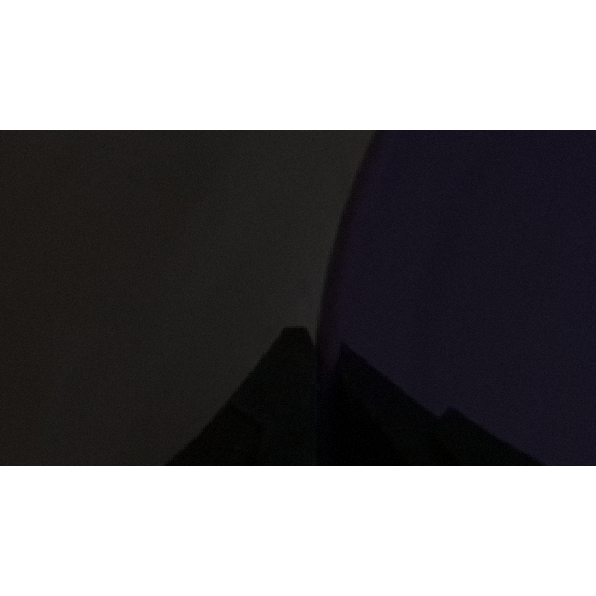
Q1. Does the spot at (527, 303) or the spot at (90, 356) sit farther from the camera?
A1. spot at (90, 356)

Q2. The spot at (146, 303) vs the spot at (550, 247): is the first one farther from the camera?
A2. yes

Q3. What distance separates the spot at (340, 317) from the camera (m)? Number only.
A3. 0.103

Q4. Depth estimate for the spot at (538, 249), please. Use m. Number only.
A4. 0.146

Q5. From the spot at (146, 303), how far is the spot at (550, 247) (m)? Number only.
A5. 0.118

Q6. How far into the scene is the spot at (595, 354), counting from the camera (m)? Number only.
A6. 0.156

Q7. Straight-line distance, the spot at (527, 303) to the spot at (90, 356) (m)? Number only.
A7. 0.117

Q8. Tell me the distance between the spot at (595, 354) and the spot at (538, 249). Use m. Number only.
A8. 0.031

